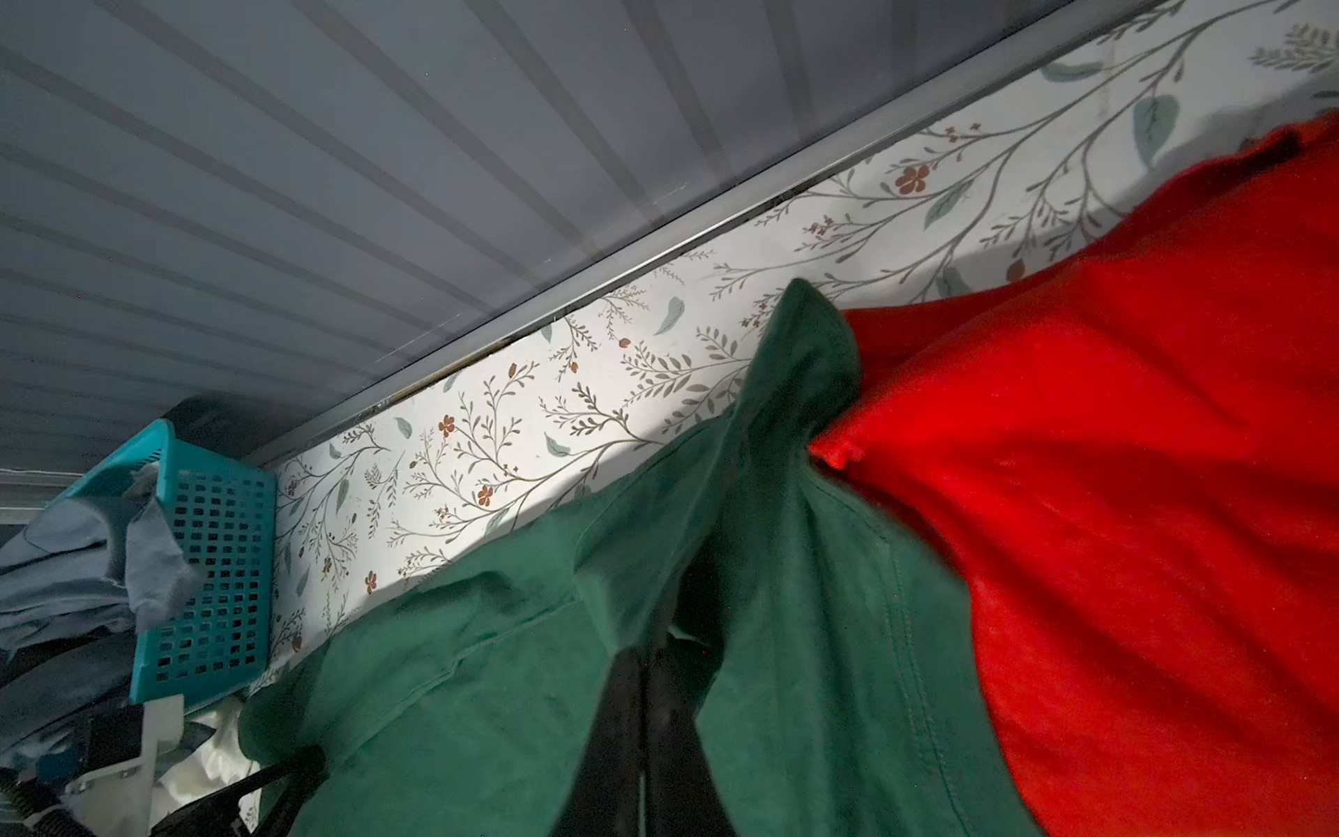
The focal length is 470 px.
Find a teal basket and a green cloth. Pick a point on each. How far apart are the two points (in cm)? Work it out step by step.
Teal basket: at (206, 652), depth ≈ 40.8 cm
Green cloth: at (811, 608), depth ≈ 21.6 cm
Difference across the image ≈ 47.1 cm
Depth difference = 40.8 - 21.6 = 19.2 cm
Distance = sqrt(difference across the image^2 + depth difference^2) = sqrt(47.1^2 + 19.2^2) = 50.9 cm
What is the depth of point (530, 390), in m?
0.360
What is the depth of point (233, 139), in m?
0.239
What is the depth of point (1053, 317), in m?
0.175
